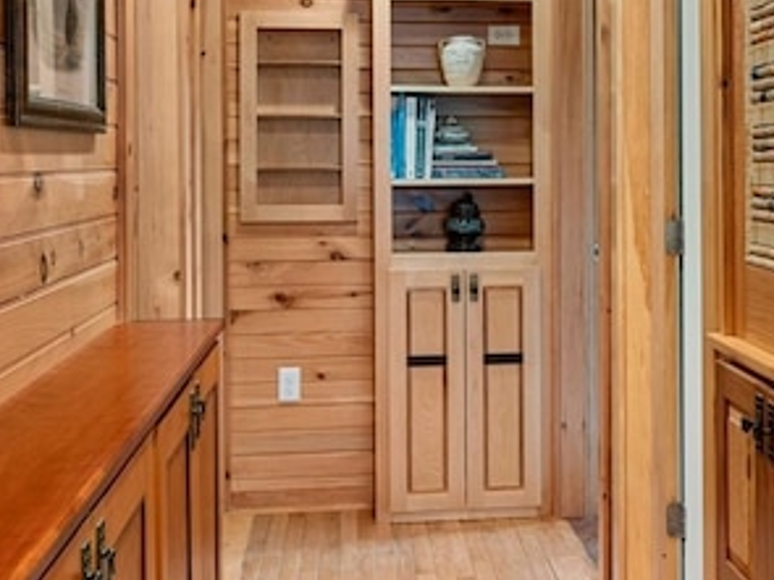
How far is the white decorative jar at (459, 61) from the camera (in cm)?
409.4
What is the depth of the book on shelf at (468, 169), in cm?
411.7
